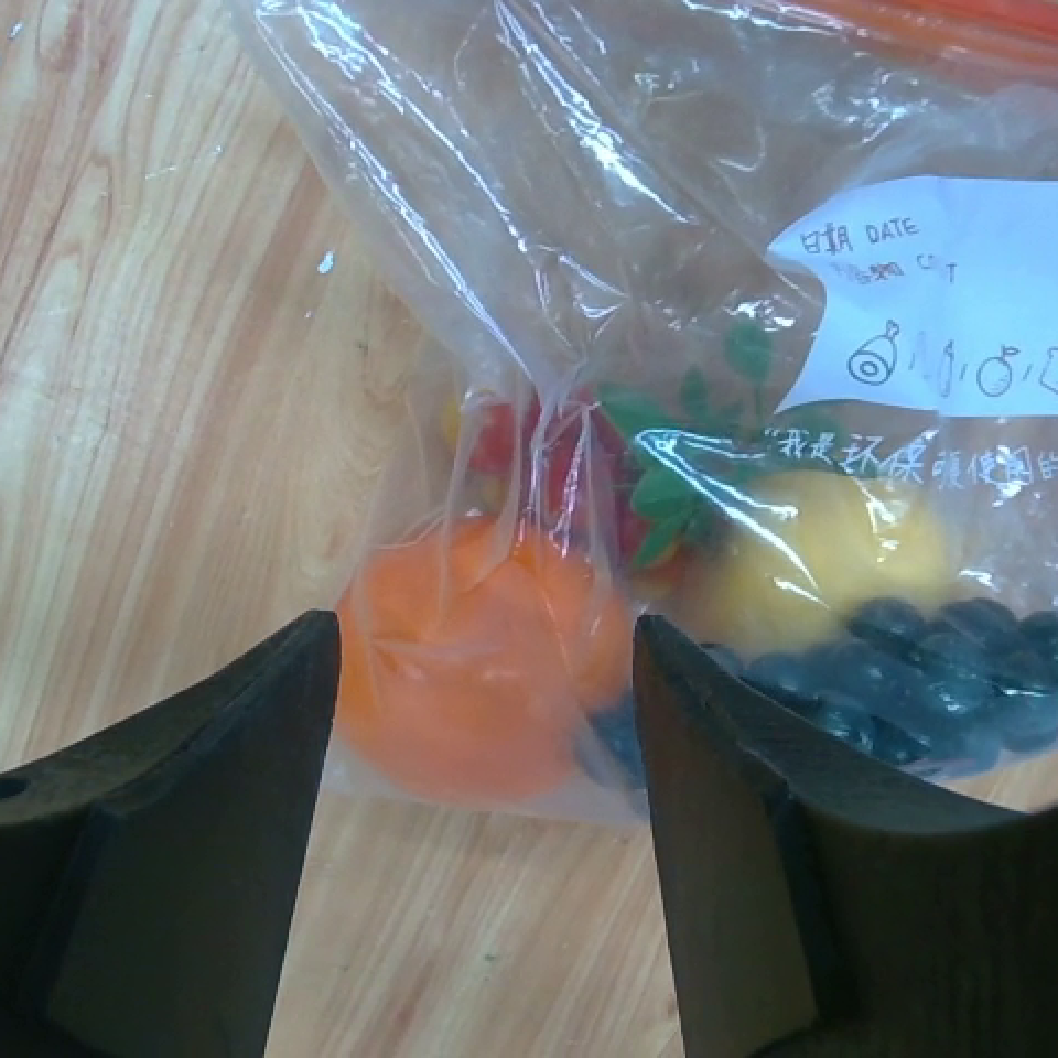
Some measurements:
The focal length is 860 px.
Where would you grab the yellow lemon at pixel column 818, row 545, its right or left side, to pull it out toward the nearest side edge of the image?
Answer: right
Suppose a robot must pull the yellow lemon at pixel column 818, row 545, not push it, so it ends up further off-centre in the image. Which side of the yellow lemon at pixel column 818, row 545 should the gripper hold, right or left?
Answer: right
